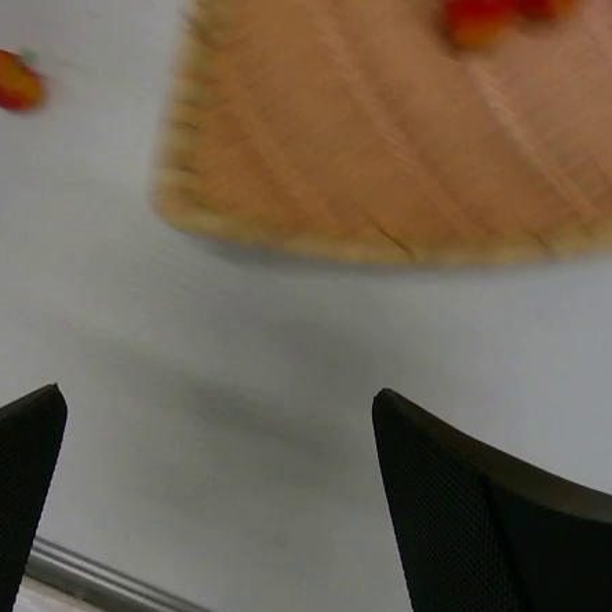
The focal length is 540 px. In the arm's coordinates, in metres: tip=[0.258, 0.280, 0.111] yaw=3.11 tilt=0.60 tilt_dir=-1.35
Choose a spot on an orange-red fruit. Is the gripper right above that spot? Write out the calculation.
Orange-red fruit: at (477, 24)
Spot straight below the gripper: (262, 312)
Error right in the picture: about 0.074 m
Error up in the picture: about 0.109 m
Picture right, in the arm's axes = (cos(yaw), sin(yaw)) = (cos(3.11), sin(3.11)) = (-1.000, 0.032)
Picture up, in the arm's axes = (-sin(yaw), cos(yaw)) = (-0.032, -1.000)
Move = error right * picture right + error up * picture up = 0.074 * (-1.000, 0.032) + 0.109 * (-0.032, -1.000) = (-0.077, -0.107) m
Target = tip + move = (0.258, 0.280) + (-0.077, -0.107) = (0.181, 0.173) m
Distance to move = sqrt((-0.077)^2 + (-0.107)^2) = 0.132 m
Lined up (within 0.02 m)? 0.132 >= 0.02, so no
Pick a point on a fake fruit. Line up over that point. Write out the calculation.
Fake fruit: at (14, 86)
Spot straight below the gripper: (262, 312)
Error right in the picture: about -0.100 m
Error up in the picture: about 0.092 m
Picture right, in the arm's axes = (cos(yaw), sin(yaw)) = (cos(3.11), sin(3.11)) = (-1.000, 0.032)
Picture up, in the arm's axes = (-sin(yaw), cos(yaw)) = (-0.032, -1.000)
Move = error right * picture right + error up * picture up = -0.100 * (-1.000, 0.032) + 0.092 * (-0.032, -1.000) = (0.097, -0.095) m
Target = tip + move = (0.258, 0.280) + (0.097, -0.095) = (0.355, 0.185) m
Distance to move = sqrt(0.097^2 + (-0.095)^2) = 0.136 m
Lined up already (within 0.02 m)? 0.136 >= 0.02, so no
